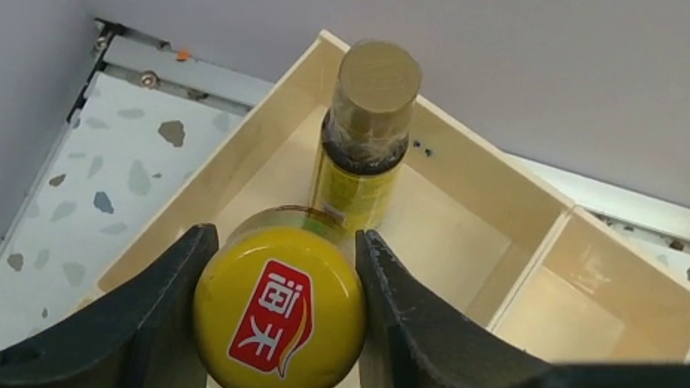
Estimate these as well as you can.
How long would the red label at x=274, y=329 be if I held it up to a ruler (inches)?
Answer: 0.8 in
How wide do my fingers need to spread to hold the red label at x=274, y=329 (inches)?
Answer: 0.5 in
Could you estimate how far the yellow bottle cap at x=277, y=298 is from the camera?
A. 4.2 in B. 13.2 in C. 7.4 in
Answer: A
